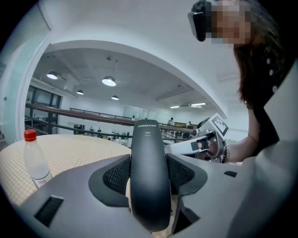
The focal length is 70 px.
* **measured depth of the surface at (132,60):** 239.5 cm.
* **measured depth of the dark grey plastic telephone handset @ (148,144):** 10.0 cm.
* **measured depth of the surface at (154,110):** 634.6 cm.
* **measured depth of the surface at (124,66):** 276.2 cm.
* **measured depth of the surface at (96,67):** 268.2 cm.
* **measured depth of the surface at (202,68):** 152.2 cm.
